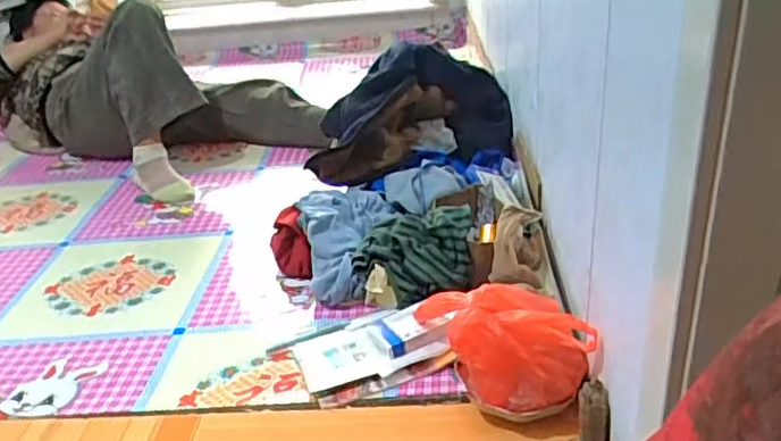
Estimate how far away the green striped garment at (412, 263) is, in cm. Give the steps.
Edge pixels: (351, 260), (472, 260)
Real size ≈ 19.5 cm
Apparent size = 472 - 351 = 121 px
Focal length ≈ 670 px
Depth = focal length · real size / apparent size = 670 · 19.5 / 121 = 108.0 cm
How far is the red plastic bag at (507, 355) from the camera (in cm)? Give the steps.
Edge pixels: (418, 322), (587, 323)
Real size ≈ 21.8 cm
Apparent size = √((587 - 418)² + (323 - 322)²) = 169 px
Depth = focal length · real size / apparent size = 670 · 21.8 / 169 = 86.4 cm
